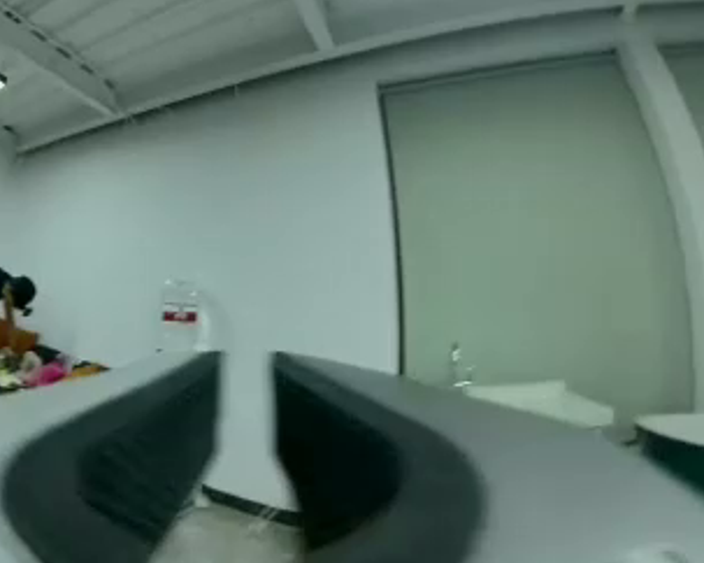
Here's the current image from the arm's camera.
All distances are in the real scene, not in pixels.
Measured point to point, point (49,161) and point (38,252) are 3.0 feet apart.
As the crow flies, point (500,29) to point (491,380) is 6.1 feet.
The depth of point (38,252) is 7.4 feet.
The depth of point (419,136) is 6.3 feet.
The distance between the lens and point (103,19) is 4.2 feet.
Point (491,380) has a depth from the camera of 5.8 feet.
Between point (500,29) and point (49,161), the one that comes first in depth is point (500,29).
